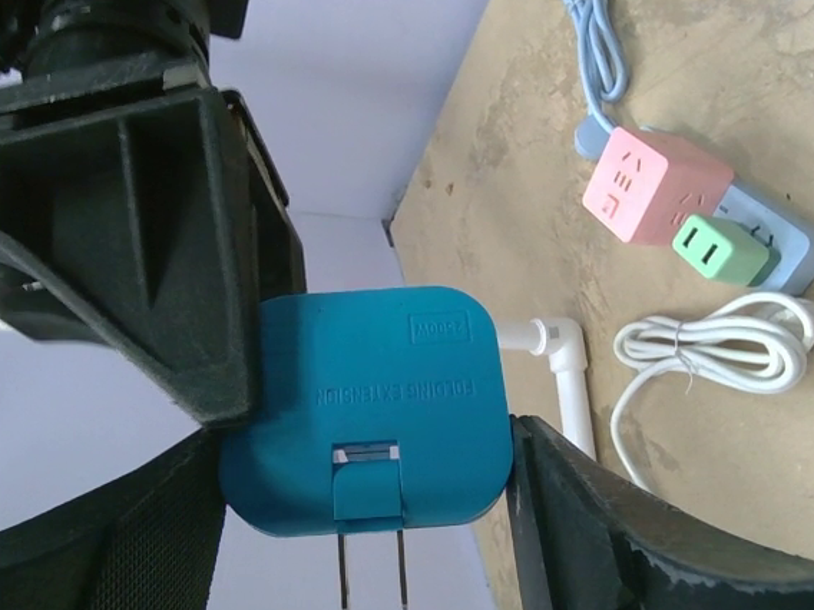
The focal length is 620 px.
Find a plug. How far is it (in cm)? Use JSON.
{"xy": [377, 411], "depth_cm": 12.6}
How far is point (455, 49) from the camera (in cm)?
84.0
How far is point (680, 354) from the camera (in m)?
0.42
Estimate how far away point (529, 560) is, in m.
0.12
